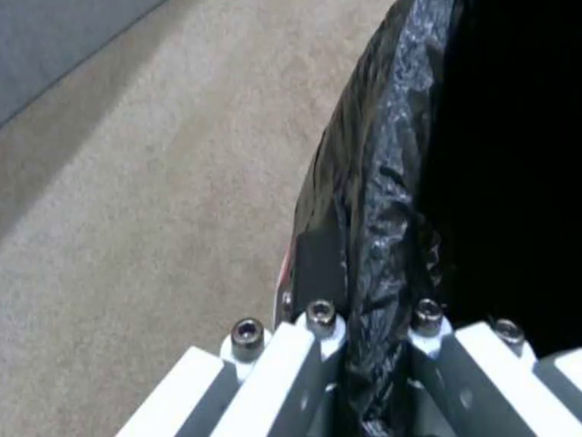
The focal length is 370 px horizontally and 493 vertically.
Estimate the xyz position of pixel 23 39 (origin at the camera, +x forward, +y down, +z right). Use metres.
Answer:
(0.491, -0.171, -0.340)

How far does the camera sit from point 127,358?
412mm

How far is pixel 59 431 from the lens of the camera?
0.38 metres

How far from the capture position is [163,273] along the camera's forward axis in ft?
1.49

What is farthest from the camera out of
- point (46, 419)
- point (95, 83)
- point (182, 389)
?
point (95, 83)

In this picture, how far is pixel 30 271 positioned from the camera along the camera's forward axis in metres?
0.44

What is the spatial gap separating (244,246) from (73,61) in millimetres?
340

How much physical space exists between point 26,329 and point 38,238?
0.09m

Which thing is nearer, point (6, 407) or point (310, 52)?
point (6, 407)

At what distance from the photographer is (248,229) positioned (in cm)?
48.5

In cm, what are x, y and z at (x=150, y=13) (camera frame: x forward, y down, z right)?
(63.5, -25.8, -23.4)

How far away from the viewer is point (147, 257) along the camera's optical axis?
46.1 cm

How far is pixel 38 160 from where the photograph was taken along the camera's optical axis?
50.5cm

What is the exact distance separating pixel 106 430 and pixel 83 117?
32.7cm

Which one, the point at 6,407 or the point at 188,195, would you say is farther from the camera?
the point at 188,195

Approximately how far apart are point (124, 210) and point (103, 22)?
0.24 m

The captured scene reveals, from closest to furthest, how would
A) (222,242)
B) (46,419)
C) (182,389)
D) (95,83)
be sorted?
(182,389), (46,419), (222,242), (95,83)

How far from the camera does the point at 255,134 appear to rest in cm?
54.9

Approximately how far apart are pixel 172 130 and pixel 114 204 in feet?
0.37

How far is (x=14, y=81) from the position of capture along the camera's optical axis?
50.7 cm

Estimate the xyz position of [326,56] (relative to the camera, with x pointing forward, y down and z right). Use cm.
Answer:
(62.9, -20.7, 6.2)

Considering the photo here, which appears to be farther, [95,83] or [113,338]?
[95,83]

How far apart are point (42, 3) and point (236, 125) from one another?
26.6cm
